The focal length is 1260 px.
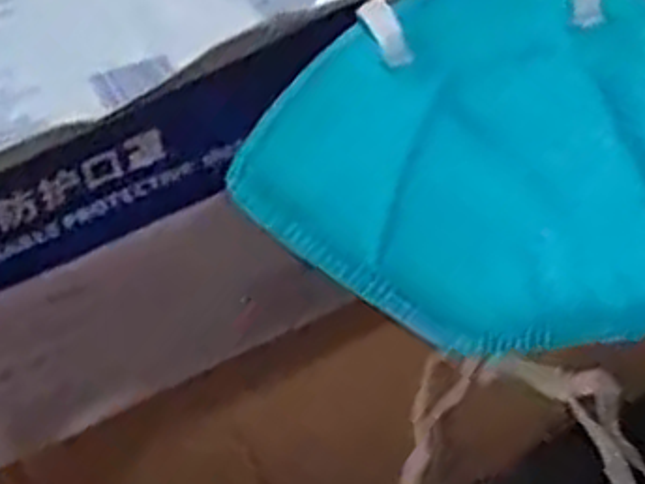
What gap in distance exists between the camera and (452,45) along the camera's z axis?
0.328 metres

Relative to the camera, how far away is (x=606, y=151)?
0.322m

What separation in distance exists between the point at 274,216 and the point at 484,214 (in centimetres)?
5.1

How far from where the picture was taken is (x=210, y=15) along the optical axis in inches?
15.94

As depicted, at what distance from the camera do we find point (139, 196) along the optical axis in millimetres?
354

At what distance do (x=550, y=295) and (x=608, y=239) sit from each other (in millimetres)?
22

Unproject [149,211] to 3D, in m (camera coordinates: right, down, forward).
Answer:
(-0.050, -0.009, 0.360)

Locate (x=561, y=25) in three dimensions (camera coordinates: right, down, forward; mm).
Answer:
(61, -55, 332)

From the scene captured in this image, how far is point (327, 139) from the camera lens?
0.313 metres

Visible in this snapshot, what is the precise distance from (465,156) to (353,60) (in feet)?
0.124

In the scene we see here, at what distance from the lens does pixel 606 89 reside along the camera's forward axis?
0.328 metres

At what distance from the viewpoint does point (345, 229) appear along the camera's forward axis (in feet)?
0.987

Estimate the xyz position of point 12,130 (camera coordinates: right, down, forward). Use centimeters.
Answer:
(-8.7, -3.1, 35.1)

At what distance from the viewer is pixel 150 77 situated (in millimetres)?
373

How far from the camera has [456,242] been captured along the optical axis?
305mm

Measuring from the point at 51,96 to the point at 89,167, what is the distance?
0.105ft
